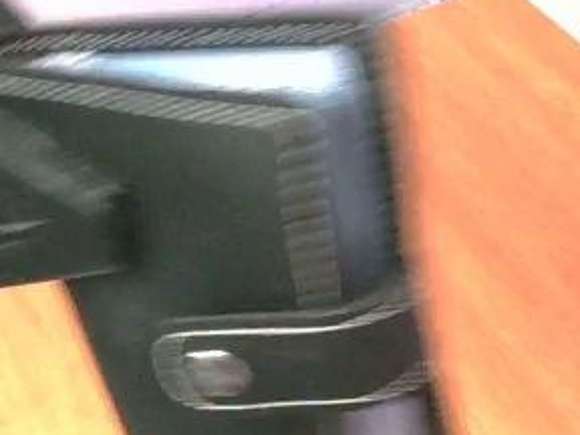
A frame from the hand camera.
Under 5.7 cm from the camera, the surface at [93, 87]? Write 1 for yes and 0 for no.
0
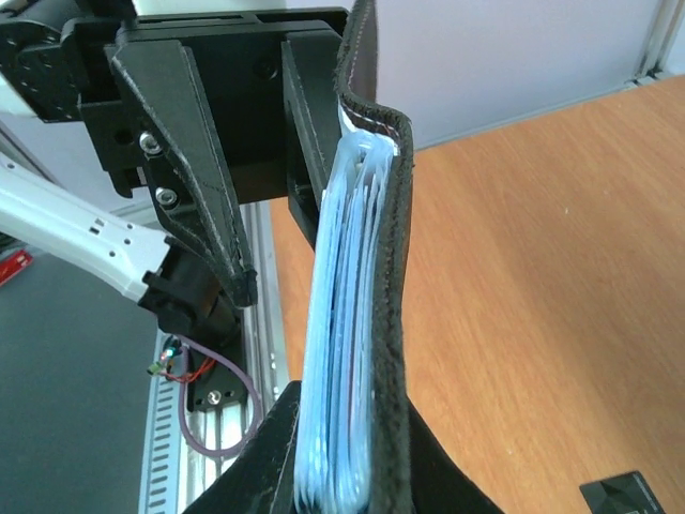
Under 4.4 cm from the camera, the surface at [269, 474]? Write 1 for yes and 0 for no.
0
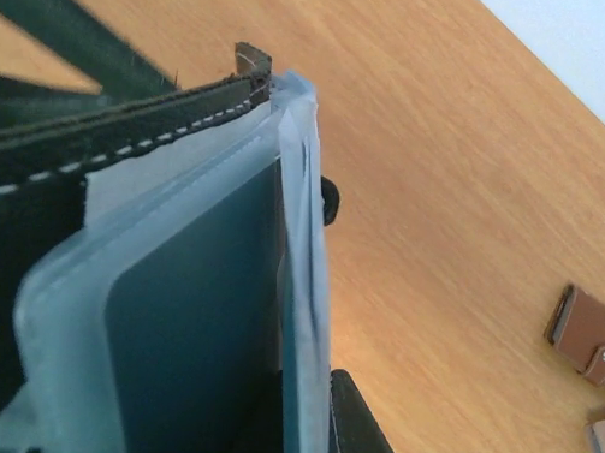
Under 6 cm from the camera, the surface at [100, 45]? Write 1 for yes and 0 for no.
0
